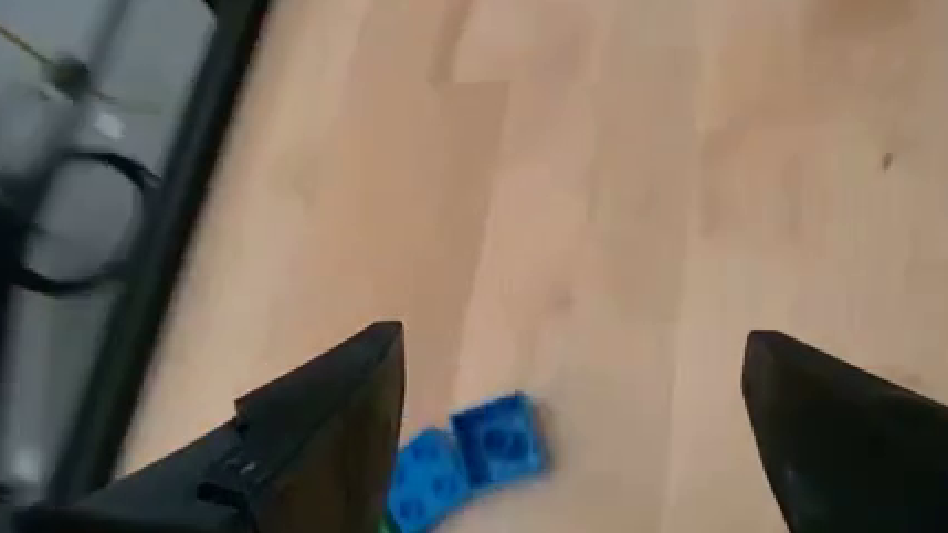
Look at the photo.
### The blue block at (498,432) less wide than 2 cm? (Y/N)
N.

### What is the distance between the camera and the blue block at (498,432) (cm)?
About 28.6 cm.

